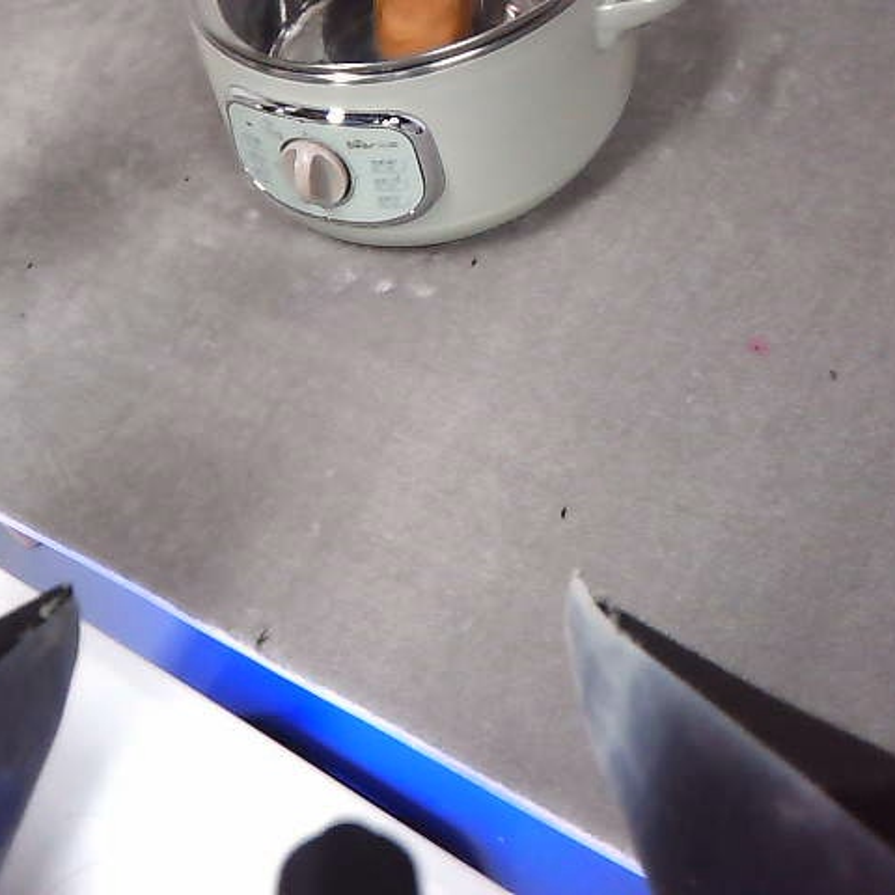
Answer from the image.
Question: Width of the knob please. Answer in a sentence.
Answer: I'd put it at 39 mm.

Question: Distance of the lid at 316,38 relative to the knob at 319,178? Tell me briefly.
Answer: Estimated: 171 mm.

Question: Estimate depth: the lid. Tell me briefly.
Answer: Estimated at 546 mm.

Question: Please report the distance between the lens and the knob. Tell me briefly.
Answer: Roughly 432 mm from the viewpoint.

